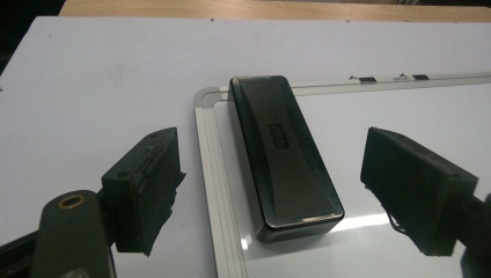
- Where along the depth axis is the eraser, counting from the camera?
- 16.5 centimeters
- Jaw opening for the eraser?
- 4.7 centimeters
